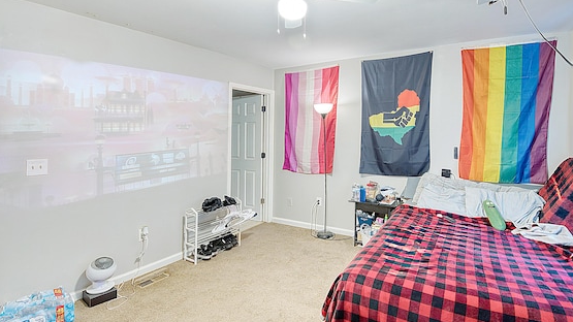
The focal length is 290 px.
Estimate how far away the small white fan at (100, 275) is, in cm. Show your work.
Opposite edges: (100, 256), (100, 294)
True size ≈ 31.1 cm
Size in pixels = 294 − 256 = 38 px
Distance = focal length × true size / size in pixels = 290 × 31.1 / 38 = 237.3 cm
